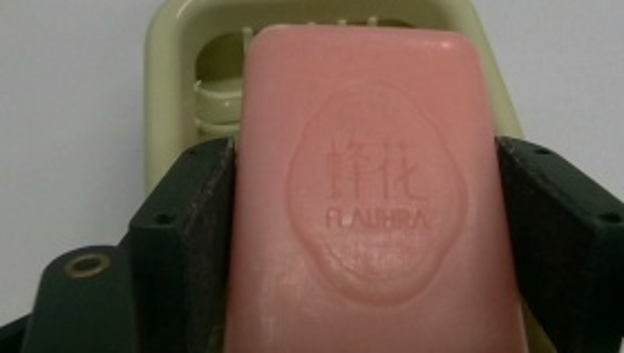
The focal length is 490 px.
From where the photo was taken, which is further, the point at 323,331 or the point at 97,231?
the point at 97,231

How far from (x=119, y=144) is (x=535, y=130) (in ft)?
0.409

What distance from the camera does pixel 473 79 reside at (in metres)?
0.091

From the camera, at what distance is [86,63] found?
14.8 centimetres

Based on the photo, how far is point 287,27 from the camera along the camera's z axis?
0.094 metres

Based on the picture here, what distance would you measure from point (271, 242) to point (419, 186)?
1.04 inches

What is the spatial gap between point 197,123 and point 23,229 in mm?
56

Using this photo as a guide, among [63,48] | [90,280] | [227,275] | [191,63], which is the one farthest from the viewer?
[63,48]

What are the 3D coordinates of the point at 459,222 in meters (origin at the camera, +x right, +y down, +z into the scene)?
(0.024, 0.008, 0.081)

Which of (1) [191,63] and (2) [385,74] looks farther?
(1) [191,63]

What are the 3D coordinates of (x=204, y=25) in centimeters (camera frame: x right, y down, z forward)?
(-2.8, -3.9, 12.3)

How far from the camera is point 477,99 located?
0.090 meters

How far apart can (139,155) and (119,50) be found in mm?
37

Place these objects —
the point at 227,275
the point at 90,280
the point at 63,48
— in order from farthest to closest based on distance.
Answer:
the point at 63,48 → the point at 227,275 → the point at 90,280

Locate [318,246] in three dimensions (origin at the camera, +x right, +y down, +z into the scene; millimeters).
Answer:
(1, 11, 78)

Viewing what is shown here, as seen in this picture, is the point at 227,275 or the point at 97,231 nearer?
the point at 227,275

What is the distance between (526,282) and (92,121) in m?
0.121

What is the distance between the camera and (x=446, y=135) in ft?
0.283

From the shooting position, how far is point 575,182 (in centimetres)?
7.8

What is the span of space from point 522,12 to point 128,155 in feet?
0.449

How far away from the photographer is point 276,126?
0.086 metres

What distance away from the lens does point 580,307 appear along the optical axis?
72 mm

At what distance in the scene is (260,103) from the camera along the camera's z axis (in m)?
0.088
